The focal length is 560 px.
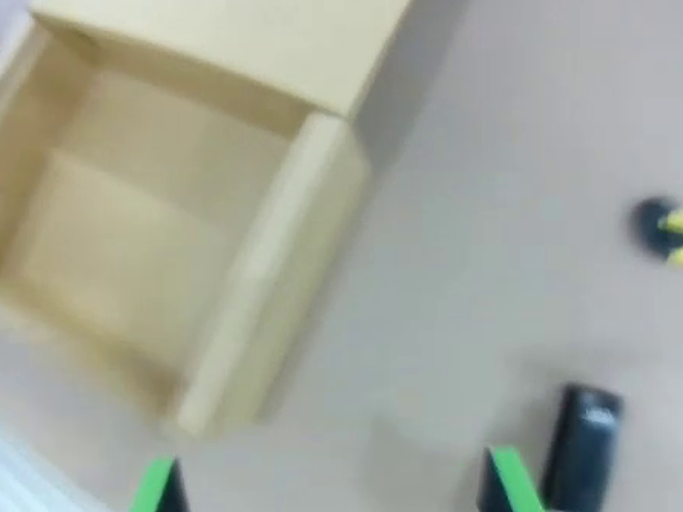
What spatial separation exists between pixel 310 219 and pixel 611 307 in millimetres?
190

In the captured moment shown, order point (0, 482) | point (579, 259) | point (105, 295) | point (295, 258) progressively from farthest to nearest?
1. point (0, 482)
2. point (105, 295)
3. point (579, 259)
4. point (295, 258)

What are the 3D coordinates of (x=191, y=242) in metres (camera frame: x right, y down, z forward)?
(-0.100, -0.010, 0.364)

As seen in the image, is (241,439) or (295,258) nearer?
(295,258)

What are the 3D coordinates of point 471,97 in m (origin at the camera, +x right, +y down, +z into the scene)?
(0.084, -0.104, 0.346)

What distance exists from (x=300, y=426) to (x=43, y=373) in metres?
0.205

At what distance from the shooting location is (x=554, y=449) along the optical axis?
29.4cm

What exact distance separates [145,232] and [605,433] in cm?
31.9

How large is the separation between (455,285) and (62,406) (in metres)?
0.294

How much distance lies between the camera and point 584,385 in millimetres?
310

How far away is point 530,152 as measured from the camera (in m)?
0.335

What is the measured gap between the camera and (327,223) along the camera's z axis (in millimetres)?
314

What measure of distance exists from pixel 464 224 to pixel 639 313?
0.124 metres

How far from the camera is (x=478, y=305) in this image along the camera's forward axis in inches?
12.91

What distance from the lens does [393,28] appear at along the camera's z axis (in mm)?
273

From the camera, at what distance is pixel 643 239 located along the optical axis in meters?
0.312

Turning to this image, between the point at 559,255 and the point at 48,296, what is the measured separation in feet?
1.164

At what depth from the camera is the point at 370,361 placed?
33.5 centimetres

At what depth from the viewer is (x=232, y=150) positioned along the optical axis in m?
0.368

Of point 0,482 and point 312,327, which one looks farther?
point 0,482

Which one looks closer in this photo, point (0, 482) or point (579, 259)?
point (579, 259)

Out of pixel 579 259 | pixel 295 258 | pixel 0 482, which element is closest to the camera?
pixel 295 258

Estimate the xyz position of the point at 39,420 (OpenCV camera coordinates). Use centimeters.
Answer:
(-23.3, 12.3, 37.1)
